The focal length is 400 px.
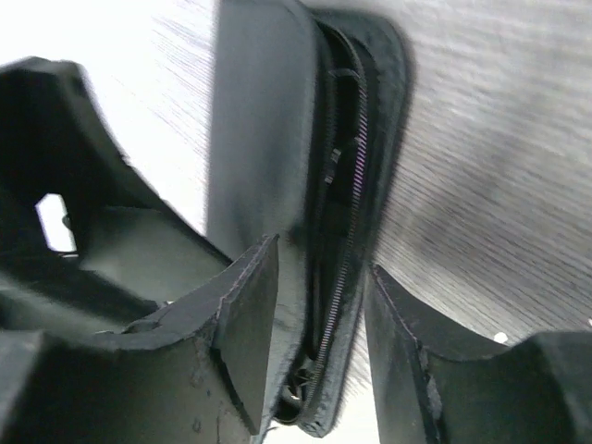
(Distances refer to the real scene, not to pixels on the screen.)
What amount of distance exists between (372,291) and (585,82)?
80 millimetres

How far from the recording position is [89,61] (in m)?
0.422

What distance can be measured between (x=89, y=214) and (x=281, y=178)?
3.11 inches

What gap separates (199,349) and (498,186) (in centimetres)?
10.0

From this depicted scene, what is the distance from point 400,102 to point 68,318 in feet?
0.414

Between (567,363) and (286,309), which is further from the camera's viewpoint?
(286,309)

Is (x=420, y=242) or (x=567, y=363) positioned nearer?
(x=567, y=363)

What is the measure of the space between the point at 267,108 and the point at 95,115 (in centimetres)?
6.7

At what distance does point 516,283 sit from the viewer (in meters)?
0.122

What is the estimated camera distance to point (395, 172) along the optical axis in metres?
0.151

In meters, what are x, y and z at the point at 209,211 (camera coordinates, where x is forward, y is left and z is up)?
(0.219, 0.046, 0.006)

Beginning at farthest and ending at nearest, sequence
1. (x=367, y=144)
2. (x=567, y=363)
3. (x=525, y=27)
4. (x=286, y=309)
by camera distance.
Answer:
(x=286, y=309)
(x=367, y=144)
(x=525, y=27)
(x=567, y=363)

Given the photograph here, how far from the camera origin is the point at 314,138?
146mm

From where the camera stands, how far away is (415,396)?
0.192ft

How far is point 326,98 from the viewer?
0.145 metres

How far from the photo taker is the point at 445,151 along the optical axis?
133 mm

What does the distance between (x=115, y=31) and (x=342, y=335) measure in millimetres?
327

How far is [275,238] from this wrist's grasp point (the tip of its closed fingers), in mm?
24

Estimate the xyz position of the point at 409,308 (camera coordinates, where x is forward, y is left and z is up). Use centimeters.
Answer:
(9.4, -2.7, -2.1)

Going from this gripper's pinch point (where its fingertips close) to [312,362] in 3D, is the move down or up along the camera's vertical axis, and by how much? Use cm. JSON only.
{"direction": "down", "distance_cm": 4.9}

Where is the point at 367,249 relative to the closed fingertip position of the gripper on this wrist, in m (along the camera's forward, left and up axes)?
(0.014, -0.022, 0.006)

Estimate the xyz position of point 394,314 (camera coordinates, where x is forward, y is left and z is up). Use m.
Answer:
(0.089, -0.022, -0.021)

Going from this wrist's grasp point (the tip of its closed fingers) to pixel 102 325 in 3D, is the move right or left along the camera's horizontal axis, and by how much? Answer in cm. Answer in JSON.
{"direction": "left", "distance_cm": 6.3}

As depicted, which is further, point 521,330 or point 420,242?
point 420,242

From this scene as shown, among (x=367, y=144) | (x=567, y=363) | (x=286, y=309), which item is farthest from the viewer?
(x=286, y=309)

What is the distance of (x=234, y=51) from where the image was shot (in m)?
0.176

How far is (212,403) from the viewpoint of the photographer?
7.0 cm
